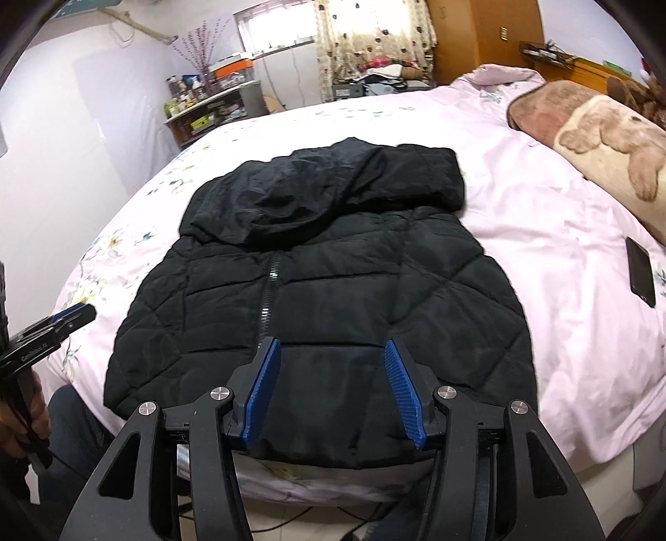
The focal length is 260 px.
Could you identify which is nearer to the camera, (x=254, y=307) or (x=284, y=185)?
(x=254, y=307)

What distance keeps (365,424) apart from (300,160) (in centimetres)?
34.9

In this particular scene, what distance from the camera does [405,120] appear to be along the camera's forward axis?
0.67 meters

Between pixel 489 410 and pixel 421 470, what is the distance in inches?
6.06

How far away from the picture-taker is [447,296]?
0.21 metres

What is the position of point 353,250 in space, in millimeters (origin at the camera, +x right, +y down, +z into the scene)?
(25, -31, 282)

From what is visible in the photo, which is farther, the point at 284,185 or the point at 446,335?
the point at 284,185

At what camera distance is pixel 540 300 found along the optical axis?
0.21m

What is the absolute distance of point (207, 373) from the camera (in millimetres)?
211

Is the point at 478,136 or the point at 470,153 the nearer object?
the point at 470,153

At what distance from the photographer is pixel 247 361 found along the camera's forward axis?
21.4cm

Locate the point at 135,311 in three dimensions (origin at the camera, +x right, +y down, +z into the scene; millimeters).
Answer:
(-281, 46, 292)

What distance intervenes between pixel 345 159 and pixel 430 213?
14.8cm

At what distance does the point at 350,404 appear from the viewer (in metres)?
0.17

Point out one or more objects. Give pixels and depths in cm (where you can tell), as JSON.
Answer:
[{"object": "bed", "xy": [541, 233], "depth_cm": 26.8}, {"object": "black phone", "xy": [641, 273]}]

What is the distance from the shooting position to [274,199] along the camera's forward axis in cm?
33.1

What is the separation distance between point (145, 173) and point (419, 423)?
6.347ft

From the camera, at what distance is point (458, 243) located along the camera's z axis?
25.1 cm
